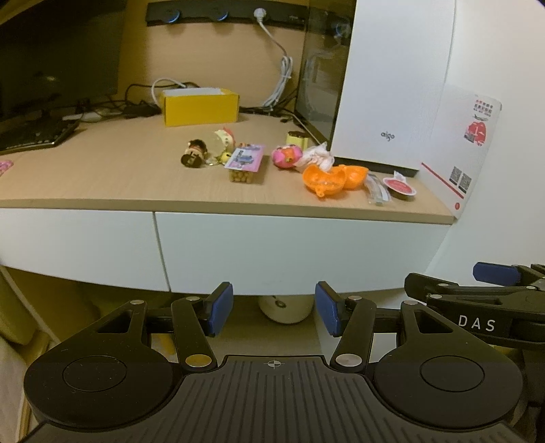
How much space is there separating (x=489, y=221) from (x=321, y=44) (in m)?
0.489

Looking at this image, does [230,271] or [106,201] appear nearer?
[106,201]

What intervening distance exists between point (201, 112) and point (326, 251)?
17.85 inches

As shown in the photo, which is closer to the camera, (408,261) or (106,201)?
(106,201)

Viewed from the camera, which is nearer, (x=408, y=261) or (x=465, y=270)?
(x=465, y=270)

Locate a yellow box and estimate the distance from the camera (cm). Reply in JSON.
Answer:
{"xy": [201, 106], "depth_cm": 55.5}

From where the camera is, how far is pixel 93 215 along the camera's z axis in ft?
0.935

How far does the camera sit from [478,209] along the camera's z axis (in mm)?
303

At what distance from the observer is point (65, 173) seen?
322 mm

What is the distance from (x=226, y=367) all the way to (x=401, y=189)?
0.389 meters

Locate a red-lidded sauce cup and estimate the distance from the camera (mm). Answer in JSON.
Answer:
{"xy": [399, 187], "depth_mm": 370}

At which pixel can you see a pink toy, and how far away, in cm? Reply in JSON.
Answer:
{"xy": [286, 157], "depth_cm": 37.4}

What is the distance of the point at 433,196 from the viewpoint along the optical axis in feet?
1.319

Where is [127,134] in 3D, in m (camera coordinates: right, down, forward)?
(-0.343, -0.212, 0.497)

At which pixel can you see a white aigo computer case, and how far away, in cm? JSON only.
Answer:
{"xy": [392, 85], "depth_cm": 35.2}

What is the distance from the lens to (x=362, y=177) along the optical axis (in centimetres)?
35.7

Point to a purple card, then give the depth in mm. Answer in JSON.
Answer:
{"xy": [245, 164], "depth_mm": 343}

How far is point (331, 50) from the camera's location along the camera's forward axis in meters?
0.401

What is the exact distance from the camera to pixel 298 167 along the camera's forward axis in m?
0.390

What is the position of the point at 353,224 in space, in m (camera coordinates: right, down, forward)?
(0.108, -0.001, 0.337)

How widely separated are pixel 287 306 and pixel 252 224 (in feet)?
2.374

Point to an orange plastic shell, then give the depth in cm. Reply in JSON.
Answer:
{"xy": [332, 177], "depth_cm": 33.8}

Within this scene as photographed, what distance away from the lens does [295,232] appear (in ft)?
1.102
